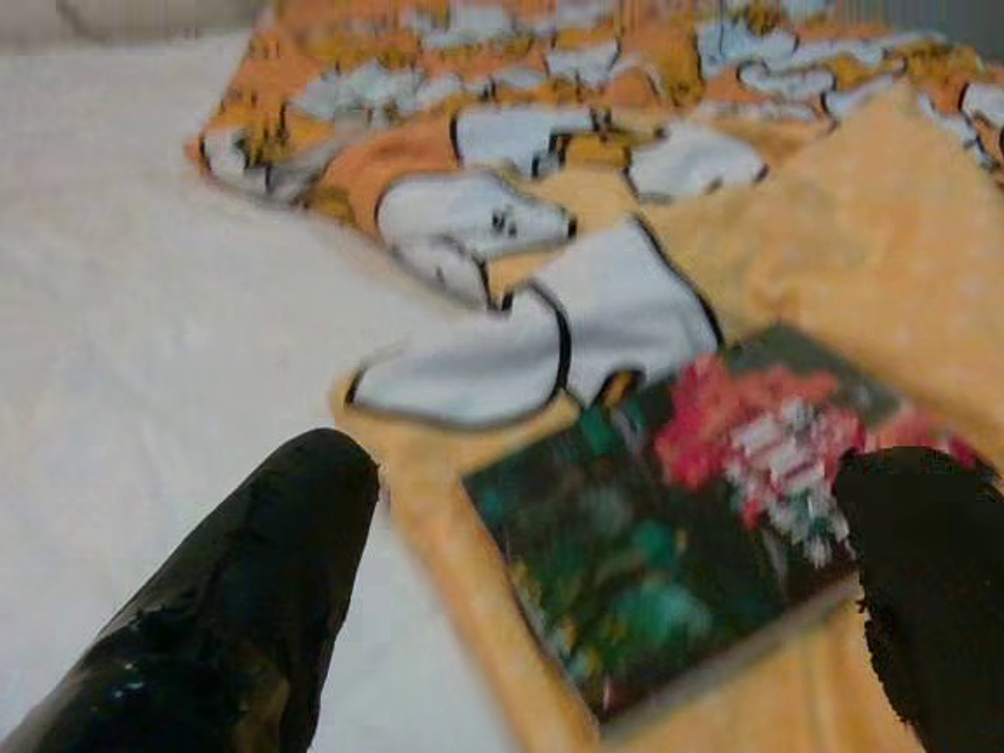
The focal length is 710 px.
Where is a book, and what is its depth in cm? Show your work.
Location: (668, 532)
Edges: (523, 614), (908, 402)
Apparent size = √((908 − 523)² + (614 − 402)²) = 440 px
Physical size ≈ 19.2 cm
Depth = focal length × physical size / apparent size = 710 × 19.2 / 440 = 31.0 cm
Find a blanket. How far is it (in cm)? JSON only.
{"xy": [640, 183], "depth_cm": 50.0}
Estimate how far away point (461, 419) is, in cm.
34.5
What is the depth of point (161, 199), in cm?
59.6
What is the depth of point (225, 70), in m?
0.860
